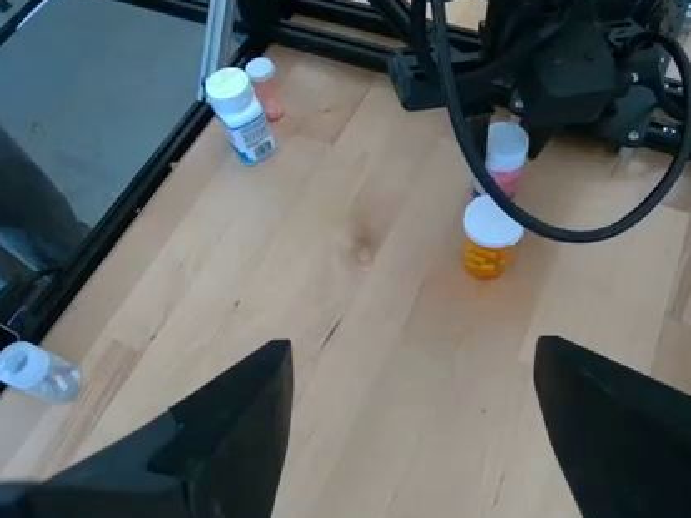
**As a shutter curtain closes across the frame starting from the right, which is hidden last, the white cap at (x=492, y=229) or the white bottle at (x=32, y=370)?
[A] the white cap
[B] the white bottle**
B

**If the arm carries something sideways from the white bottle at (x=32, y=370) to the white cap at (x=492, y=229), which direction does it move across the picture, right or left?
[A] left
[B] right**
B

**If the gripper ignored the item closer to the image's bottom edge, which of the white cap at (x=492, y=229) or the white bottle at (x=32, y=370) would it pick?
[A] the white bottle
[B] the white cap**
B

